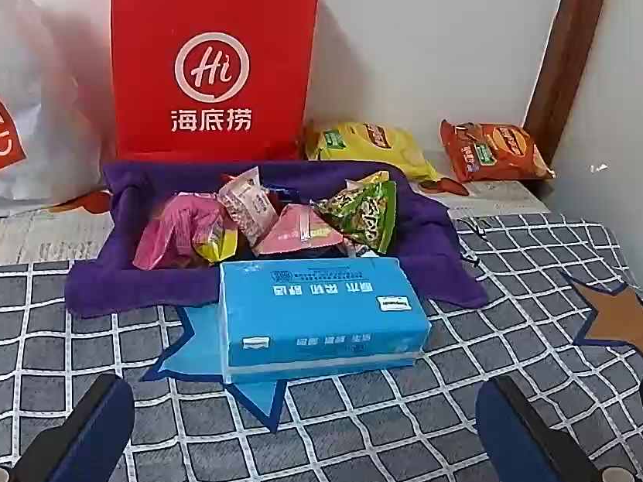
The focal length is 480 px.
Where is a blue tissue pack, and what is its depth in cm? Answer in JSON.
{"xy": [289, 316], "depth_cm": 34.6}
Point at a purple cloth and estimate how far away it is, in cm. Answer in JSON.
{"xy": [109, 285], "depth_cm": 38.5}
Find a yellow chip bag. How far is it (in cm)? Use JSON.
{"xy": [345, 141], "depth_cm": 63.7}
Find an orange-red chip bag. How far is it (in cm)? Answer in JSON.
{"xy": [500, 152], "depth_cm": 71.2}
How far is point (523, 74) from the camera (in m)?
0.732
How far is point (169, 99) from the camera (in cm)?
51.5
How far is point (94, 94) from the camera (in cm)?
57.7
